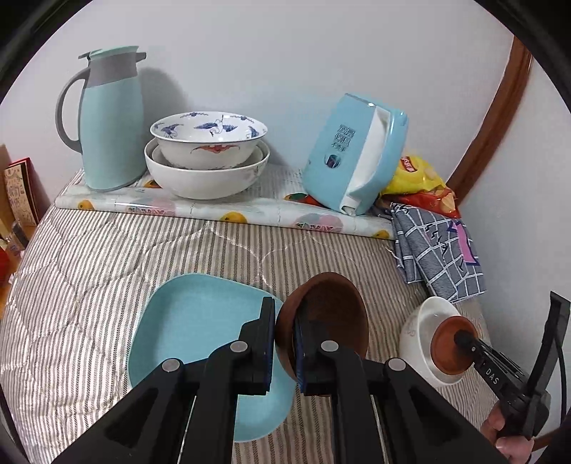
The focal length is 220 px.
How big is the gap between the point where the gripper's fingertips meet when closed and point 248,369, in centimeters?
6.4

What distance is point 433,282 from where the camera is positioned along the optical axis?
27.6 cm

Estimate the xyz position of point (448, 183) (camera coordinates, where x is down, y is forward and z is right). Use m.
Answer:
(-0.202, 0.518, 0.519)

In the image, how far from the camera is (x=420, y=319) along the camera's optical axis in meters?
0.235

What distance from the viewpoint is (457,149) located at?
43.0cm

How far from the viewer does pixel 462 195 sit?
49.6 centimetres

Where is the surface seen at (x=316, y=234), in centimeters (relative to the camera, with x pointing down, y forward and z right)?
(-2.2, 33.2, 5.3)

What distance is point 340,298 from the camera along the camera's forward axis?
0.413ft

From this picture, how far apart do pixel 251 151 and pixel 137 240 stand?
0.202 m

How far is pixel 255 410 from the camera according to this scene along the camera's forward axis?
0.509 ft

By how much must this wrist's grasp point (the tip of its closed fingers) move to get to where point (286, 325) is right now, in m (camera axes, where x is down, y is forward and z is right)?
(0.002, -0.031, 0.002)

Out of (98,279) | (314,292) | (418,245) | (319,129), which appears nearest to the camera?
(314,292)

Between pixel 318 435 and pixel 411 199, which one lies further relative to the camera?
pixel 411 199

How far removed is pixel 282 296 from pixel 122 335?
187 mm

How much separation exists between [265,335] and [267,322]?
0.010 metres

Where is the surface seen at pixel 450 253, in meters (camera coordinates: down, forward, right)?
(0.010, 0.344, 0.336)

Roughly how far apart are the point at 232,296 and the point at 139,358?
108 millimetres

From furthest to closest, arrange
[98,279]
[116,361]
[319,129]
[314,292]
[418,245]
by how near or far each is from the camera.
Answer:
[319,129] → [418,245] → [98,279] → [116,361] → [314,292]

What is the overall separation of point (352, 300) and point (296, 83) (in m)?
0.385

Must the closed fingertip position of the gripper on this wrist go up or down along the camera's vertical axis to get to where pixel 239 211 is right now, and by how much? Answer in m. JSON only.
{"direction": "up", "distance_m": 0.085}

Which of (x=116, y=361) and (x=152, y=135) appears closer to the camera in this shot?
(x=116, y=361)

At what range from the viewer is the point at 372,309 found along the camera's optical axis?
27.1 cm

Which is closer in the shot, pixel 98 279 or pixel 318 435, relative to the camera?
pixel 318 435

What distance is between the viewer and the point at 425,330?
23.9 cm

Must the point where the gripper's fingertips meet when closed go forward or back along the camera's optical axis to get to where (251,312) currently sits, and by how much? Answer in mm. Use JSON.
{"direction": "forward", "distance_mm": 74}

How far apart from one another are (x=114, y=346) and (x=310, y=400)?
209 millimetres

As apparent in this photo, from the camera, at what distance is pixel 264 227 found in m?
0.314
